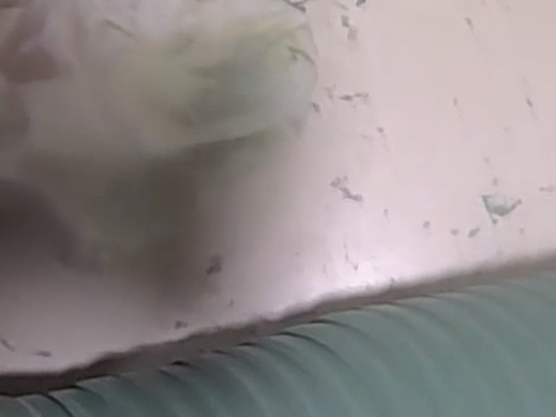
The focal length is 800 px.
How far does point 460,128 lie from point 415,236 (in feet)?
0.217

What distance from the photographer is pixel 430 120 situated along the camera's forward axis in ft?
1.475

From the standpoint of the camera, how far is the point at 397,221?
0.445 metres

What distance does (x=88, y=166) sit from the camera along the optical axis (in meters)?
0.405

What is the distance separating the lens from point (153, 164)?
410 millimetres

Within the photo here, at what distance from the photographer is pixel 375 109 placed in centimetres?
45.1

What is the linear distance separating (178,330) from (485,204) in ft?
0.590

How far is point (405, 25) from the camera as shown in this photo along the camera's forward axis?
45.6 centimetres

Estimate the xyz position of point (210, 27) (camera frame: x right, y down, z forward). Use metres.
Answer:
(-0.037, -0.098, 0.429)

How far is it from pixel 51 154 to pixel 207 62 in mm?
93

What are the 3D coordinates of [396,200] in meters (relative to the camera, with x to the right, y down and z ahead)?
(0.066, -0.005, 0.446)

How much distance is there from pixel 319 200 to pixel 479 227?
0.291ft

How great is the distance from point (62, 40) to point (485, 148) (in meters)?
0.235

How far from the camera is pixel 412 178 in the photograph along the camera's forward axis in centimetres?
44.7

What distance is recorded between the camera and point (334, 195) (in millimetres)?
447

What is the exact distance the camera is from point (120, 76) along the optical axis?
1.317ft

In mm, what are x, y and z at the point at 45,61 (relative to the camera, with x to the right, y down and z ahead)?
(-116, -73, 398)

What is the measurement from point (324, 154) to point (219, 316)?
4.09 inches
